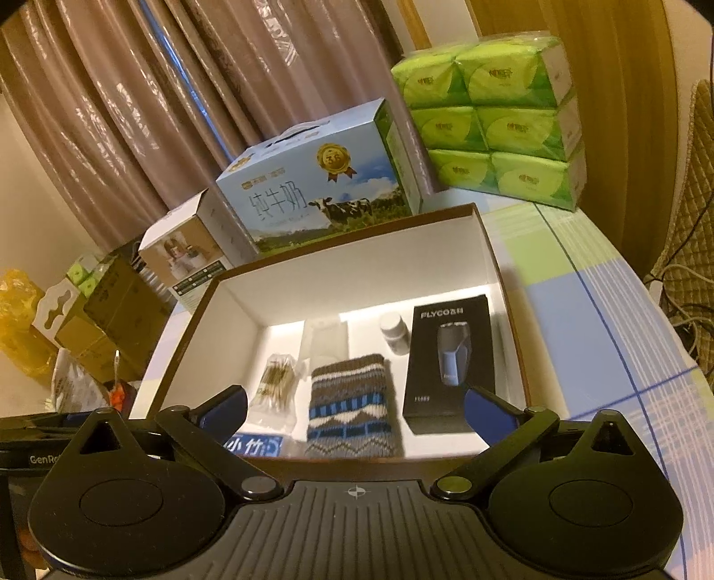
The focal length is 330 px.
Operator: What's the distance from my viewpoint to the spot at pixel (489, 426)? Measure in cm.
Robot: 10.6 centimetres
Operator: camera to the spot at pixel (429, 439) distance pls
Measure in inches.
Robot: 11.2 inches
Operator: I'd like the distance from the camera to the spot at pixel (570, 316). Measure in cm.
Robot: 30.8 centimetres
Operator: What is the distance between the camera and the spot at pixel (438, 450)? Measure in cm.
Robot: 27.4 centimetres
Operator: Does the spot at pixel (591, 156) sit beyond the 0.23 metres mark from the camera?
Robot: yes
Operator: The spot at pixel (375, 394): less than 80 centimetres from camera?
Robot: yes
